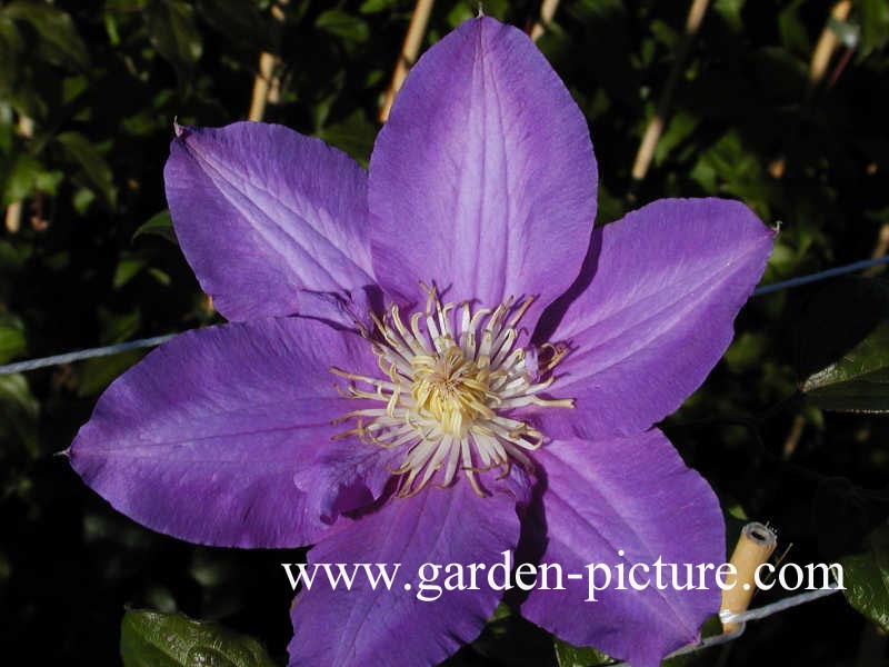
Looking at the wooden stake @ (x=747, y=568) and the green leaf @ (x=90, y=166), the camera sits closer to the wooden stake.
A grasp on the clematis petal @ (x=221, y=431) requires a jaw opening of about 4.8 cm.
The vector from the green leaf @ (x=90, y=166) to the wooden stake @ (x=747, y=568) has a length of 28.2 cm.
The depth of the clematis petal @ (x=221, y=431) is 34.8 cm.
